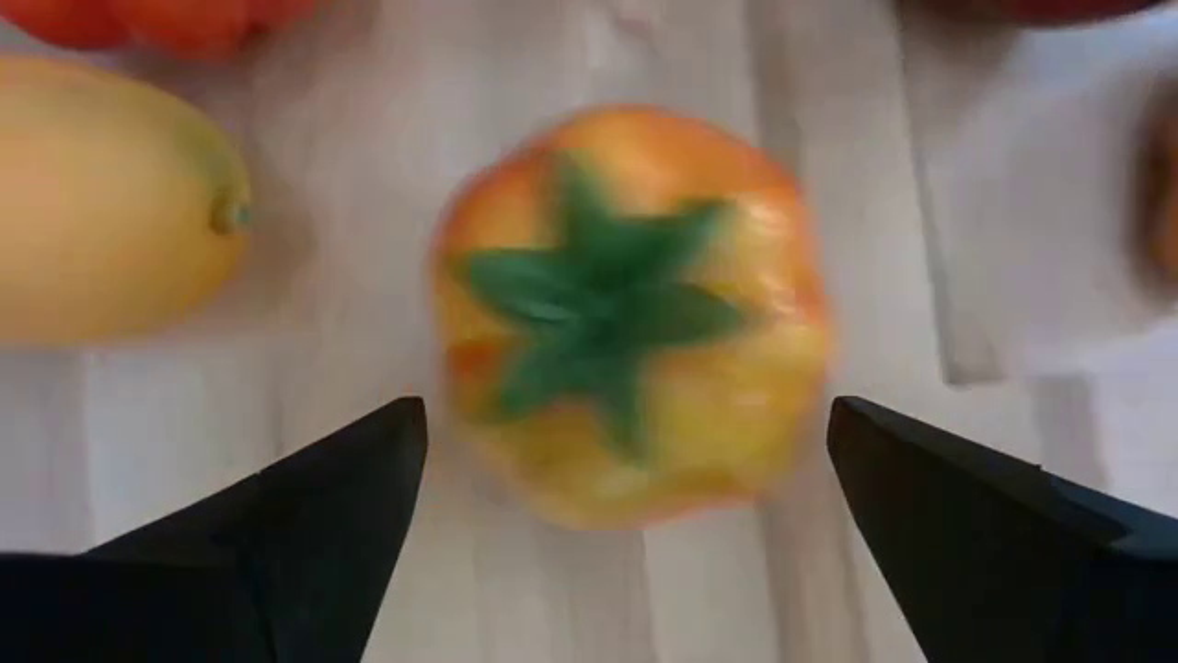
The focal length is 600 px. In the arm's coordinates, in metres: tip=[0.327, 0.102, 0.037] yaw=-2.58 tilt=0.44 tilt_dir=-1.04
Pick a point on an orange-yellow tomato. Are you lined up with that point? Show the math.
Orange-yellow tomato: at (624, 314)
Spot straight below the gripper: (644, 429)
Gap right in the picture ≈ -0.004 m
Gap up in the picture ≈ 0.019 m
Picture right, in the arm's axes = (cos(yaw), sin(yaw)) = (cos(-2.58), sin(-2.58)) = (-0.846, -0.533)
Picture up, in the arm's axes = (-sin(yaw), cos(yaw)) = (0.533, -0.846)
Move = gap right * picture right + gap up * picture up = -0.004 * (-0.846, -0.533) + 0.019 * (0.533, -0.846) = (0.014, -0.014) m
Target = tip + move = (0.327, 0.102) + (0.014, -0.014) = (0.341, 0.088) m
Distance to move = sqrt(0.014^2 + (-0.014)^2) = 0.01980 m
Lined up (within 0.02 m)? 0.01980 < 0.02, so yes
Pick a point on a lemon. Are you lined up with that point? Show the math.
Lemon: at (111, 203)
Spot straight below the gripper: (644, 429)
Gap right in the picture ≈ -0.093 m
Gap up in the picture ≈ 0.040 m
Picture right, in the arm's axes = (cos(yaw), sin(yaw)) = (cos(-2.58), sin(-2.58)) = (-0.846, -0.533)
Picture up, in the arm's axes = (-sin(yaw), cos(yaw)) = (0.533, -0.846)
Move = gap right * picture right + gap up * picture up = -0.093 * (-0.846, -0.533) + 0.040 * (0.533, -0.846) = (0.100, 0.016) m
Target = tip + move = (0.327, 0.102) + (0.100, 0.016) = (0.427, 0.118) m
Distance to move = sqrt(0.100^2 + 0.016^2) = 0.101 m
Lined up (within 0.02 m)? 0.101 >= 0.02, so no
